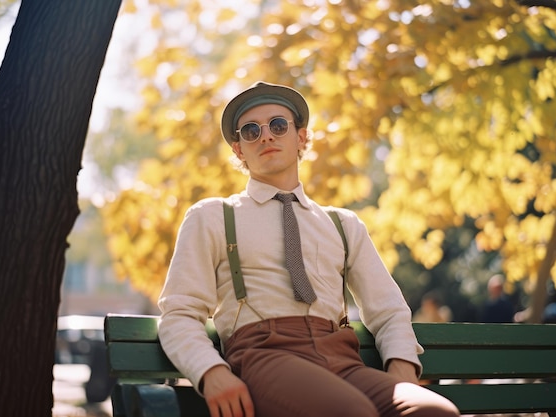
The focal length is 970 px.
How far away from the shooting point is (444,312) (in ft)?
85.2

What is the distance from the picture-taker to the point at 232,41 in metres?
19.3

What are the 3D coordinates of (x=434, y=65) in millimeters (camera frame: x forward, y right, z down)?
(7783, 1263, -1154)

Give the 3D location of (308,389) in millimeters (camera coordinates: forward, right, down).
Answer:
(3277, 104, 614)

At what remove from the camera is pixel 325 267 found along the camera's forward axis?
3.89 meters

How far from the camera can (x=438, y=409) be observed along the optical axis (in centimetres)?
330

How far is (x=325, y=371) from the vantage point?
3.40 meters

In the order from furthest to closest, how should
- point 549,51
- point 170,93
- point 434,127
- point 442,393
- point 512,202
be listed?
1. point 170,93
2. point 512,202
3. point 434,127
4. point 549,51
5. point 442,393

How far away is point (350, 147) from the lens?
8.69 m

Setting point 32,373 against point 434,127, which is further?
point 434,127

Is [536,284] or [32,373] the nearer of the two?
[32,373]

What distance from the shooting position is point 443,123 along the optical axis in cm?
917

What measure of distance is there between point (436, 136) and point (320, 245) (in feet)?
17.9

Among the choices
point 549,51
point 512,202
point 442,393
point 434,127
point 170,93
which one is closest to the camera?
point 442,393

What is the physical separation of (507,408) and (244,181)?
5519mm

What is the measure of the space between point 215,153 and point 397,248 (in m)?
22.6

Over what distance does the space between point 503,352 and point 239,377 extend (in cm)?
161

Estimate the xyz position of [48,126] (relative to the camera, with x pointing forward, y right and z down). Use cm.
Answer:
(459, -109, -39)

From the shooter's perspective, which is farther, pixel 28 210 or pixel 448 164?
pixel 448 164

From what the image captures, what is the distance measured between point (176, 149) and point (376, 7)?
125 inches

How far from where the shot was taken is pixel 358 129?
8245mm

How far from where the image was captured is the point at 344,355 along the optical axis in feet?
12.2

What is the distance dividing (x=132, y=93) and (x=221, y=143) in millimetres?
20196
